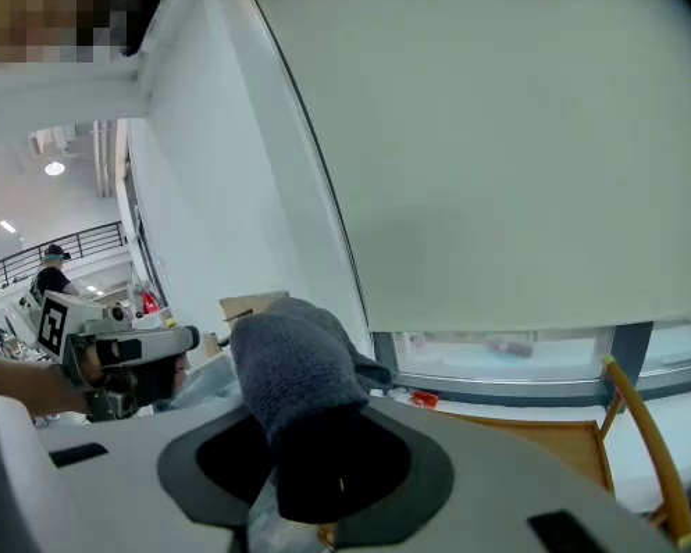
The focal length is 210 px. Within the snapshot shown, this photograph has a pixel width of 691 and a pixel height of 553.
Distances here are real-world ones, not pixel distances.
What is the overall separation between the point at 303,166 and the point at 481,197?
540mm

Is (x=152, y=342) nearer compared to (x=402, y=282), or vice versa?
(x=152, y=342)

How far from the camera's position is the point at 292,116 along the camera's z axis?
2.140 ft

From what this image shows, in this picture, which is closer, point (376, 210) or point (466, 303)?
point (466, 303)

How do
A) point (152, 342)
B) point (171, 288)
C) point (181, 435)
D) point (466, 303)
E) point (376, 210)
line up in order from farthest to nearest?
point (171, 288) > point (376, 210) > point (466, 303) > point (152, 342) > point (181, 435)

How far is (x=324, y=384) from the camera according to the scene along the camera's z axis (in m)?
0.08

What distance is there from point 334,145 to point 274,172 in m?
0.25

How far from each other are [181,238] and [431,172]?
55.46 inches

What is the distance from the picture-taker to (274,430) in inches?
2.54

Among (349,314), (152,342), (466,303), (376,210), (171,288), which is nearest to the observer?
(152,342)

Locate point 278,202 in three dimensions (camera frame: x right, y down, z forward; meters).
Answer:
(-0.184, -0.213, 0.557)

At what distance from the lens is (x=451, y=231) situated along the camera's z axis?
54.9cm

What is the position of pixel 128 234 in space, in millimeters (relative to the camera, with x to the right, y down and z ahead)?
(-5168, -1153, 3445)

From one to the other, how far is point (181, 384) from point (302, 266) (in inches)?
17.49

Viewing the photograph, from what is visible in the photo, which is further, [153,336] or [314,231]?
[314,231]

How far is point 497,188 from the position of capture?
45.8 centimetres

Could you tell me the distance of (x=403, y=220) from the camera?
0.61 m

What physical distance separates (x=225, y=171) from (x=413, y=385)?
116.3 cm

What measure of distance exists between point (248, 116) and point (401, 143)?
0.47 m

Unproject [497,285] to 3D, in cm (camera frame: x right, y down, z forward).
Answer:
(40.9, 1.9, 51.4)

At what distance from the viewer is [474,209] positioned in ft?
1.64

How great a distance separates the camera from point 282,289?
0.66 meters

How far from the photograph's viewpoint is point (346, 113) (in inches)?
23.47
